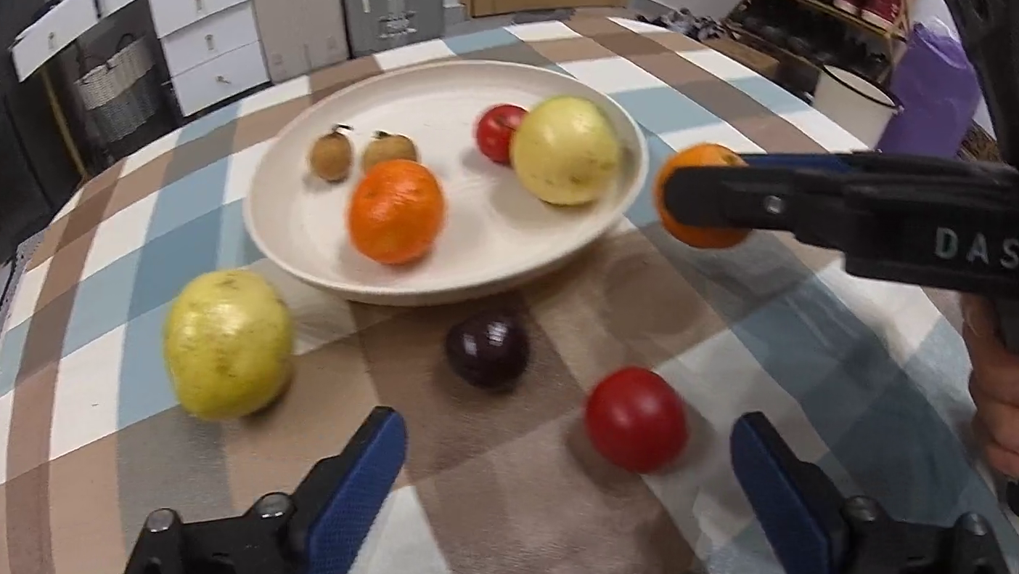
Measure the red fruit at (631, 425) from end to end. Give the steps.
Physical size ≈ 2.7 cm
Endpoints: (603, 455), (670, 387)
Apparent size = √((670 - 603)² + (455 - 387)²) = 95 px
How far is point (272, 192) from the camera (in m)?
0.185
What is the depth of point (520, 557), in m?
0.112
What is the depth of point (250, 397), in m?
0.112
